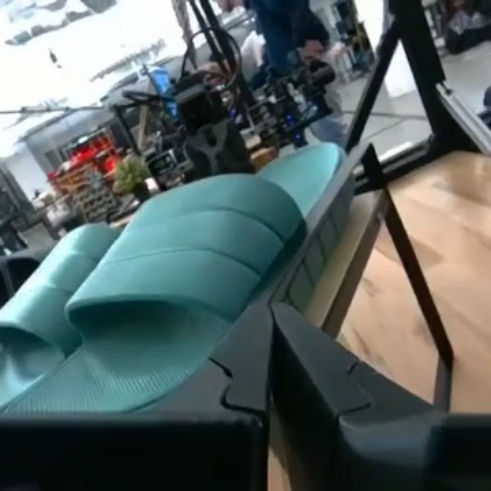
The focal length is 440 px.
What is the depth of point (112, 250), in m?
0.208
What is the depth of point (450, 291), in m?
0.402
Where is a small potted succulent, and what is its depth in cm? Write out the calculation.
Position in the image: (131, 169)
Endpoints: (131, 153), (131, 192)
Apparent size = 192 - 153 = 39 px
Physical size ~ 19.3 cm
Distance from the camera = focal length * physical size / apparent size = 440 * 19.3 / 39 = 217.7 cm
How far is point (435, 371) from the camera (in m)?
0.325
